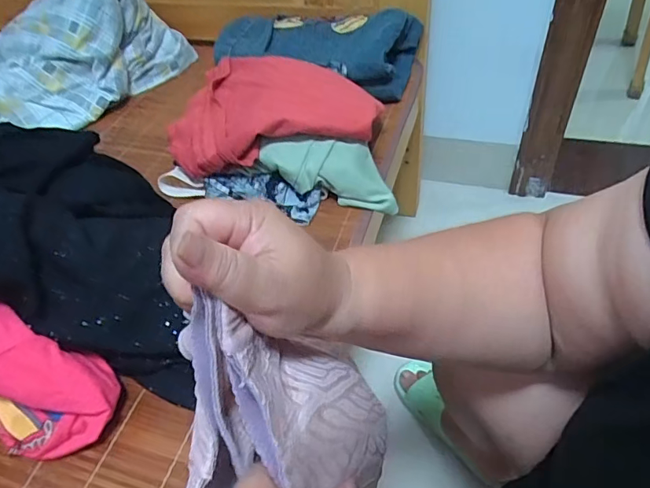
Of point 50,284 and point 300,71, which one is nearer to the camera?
point 50,284

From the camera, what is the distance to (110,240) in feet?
1.48

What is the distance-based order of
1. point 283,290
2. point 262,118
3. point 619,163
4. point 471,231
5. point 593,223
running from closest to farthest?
1. point 283,290
2. point 593,223
3. point 471,231
4. point 262,118
5. point 619,163

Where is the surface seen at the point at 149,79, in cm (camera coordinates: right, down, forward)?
(-31.5, -29.4, 87.3)

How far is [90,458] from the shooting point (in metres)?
0.41

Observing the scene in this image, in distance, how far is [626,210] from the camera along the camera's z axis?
0.26 metres

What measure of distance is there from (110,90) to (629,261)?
0.80m

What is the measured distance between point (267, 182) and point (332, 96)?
131 mm

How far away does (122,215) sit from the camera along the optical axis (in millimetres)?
491

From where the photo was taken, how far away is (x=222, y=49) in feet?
2.48

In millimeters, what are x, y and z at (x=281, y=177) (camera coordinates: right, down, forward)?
(-52, -80, 582)

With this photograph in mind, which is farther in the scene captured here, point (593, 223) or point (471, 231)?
point (471, 231)

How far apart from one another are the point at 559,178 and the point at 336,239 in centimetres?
95.8

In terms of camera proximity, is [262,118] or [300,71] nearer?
[262,118]

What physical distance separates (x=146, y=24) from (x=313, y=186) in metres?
0.53

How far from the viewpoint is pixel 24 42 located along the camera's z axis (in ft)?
2.72

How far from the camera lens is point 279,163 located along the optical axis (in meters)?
0.57

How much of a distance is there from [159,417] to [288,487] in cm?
23.1

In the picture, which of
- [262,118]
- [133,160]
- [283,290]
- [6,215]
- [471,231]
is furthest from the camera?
[133,160]

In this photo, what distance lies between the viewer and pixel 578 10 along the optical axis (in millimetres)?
826

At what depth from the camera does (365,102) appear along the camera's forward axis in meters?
0.61

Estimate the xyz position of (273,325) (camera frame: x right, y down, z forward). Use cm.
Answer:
(-2.5, 4.0, 24.2)

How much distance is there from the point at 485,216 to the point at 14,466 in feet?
3.41
